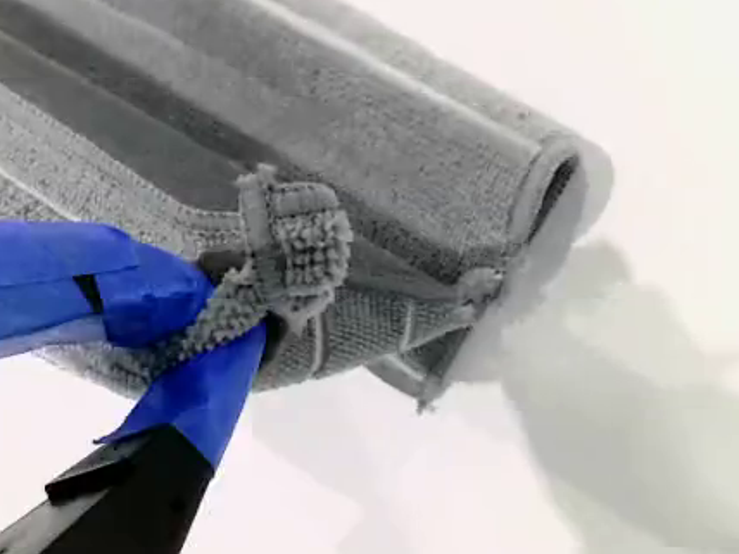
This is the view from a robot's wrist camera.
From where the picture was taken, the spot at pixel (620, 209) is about 7.8 in away.
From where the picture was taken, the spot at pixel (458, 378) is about 8.5 in away.
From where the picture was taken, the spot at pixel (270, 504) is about 9.5 in away.
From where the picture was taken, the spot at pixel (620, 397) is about 7.9 in away.
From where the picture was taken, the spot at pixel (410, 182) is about 7.6 in away.
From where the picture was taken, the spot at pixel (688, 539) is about 7.8 in away.
